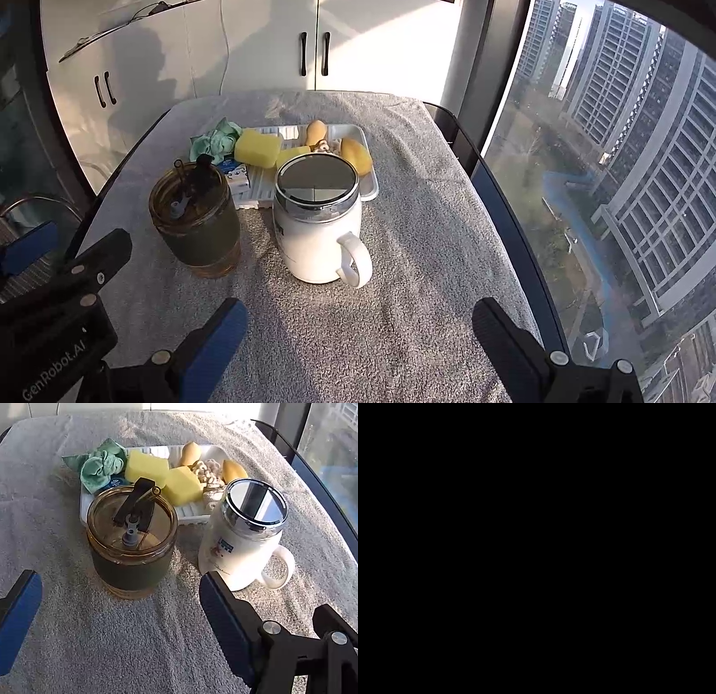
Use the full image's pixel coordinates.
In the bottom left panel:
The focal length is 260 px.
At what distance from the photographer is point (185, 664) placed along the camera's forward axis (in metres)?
0.265

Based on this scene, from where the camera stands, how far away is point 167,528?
246mm

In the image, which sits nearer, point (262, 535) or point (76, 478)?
point (262, 535)

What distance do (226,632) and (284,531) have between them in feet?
1.163

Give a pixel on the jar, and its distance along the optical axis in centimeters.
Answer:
[132, 542], 22.6 centimeters

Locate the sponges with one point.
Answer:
[163, 475]

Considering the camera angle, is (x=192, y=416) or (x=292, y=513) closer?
(x=292, y=513)

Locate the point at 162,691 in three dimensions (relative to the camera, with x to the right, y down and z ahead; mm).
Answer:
(-9, 153, 243)

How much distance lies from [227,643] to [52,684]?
221 millimetres

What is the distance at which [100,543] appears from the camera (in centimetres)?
22.0

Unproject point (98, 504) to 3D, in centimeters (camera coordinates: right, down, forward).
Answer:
(-7.8, -4.3, 23.8)

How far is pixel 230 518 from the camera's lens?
259 millimetres

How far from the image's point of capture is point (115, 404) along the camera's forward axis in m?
0.667

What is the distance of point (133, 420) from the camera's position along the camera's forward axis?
584 mm

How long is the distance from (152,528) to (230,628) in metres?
0.164

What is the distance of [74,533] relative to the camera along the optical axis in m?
0.346

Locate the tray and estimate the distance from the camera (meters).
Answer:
[188,513], 0.404 meters

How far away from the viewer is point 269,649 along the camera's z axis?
79 millimetres

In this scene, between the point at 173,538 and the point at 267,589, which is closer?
the point at 173,538

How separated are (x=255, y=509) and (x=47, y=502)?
1.042 ft
